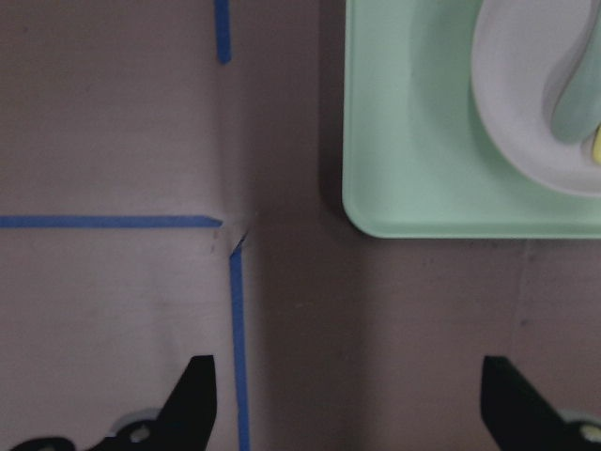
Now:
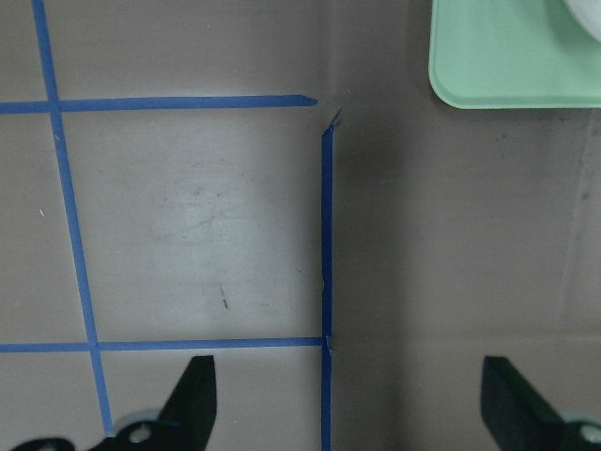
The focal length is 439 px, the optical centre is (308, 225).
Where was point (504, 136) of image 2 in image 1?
[432, 261]
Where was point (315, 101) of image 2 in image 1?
[220, 222]
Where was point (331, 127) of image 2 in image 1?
[238, 248]
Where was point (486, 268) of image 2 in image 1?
[416, 396]
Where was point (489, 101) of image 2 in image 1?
[414, 225]
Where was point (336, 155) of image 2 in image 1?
[246, 278]
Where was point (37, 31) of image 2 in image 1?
out of view
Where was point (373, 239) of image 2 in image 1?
[290, 364]
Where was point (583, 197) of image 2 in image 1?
[521, 325]
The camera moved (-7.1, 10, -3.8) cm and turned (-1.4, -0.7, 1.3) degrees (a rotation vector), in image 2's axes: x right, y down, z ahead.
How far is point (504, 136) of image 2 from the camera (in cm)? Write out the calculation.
In image 1: (432, 261)
Lens distortion: small
Corrected for the turn = (432, 261) rotated by (1.4, 0.7, -1.3) degrees = (438, 247)
Parallax in y = 247 - 136 = 111 px
Pixels from centre = 247 - 225 = 22 px
Depth = (focal length * move down - pixels from centre * move ahead) / parallax = (439 * 10 - 22 * (-3.8)) / 111 = (4390 - (-83.6)) / 111 = 4473.6 / 111 = 40.3 cm
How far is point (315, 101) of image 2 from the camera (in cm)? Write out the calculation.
In image 1: (220, 222)
Lens distortion: small
Corrected for the turn = (220, 222) rotated by (1.4, 0.7, -1.3) degrees = (225, 213)
Parallax in y = 213 - 101 = 112 px
Pixels from centre = 213 - 225 = -12 px
Depth = (focal length * move down - pixels from centre * move ahead) / parallax = (439 * 10 - (-12) * (-3.8)) / 112 = (4390 - 45.6) / 112 = 4344.4 / 112 = 38.8 cm
